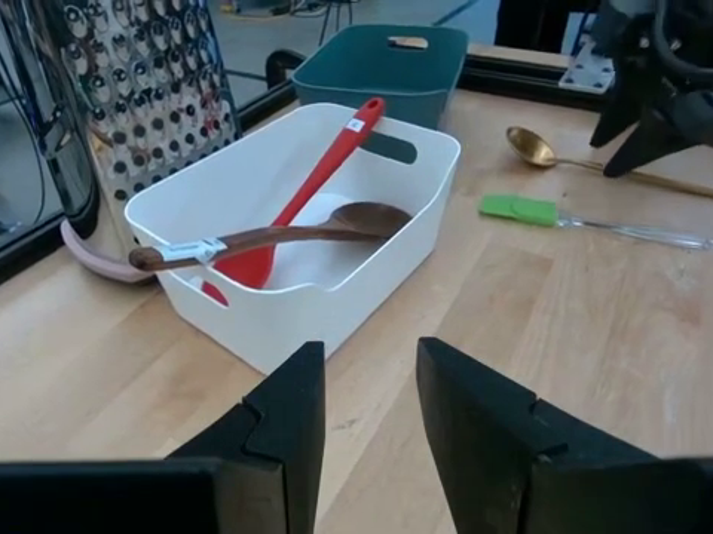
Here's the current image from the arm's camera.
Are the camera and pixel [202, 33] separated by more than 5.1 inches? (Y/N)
Y
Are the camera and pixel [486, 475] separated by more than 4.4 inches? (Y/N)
N
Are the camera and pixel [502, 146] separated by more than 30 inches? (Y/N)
N
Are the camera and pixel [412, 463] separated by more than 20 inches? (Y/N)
N
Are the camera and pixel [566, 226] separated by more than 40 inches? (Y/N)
N
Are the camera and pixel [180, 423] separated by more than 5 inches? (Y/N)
Y
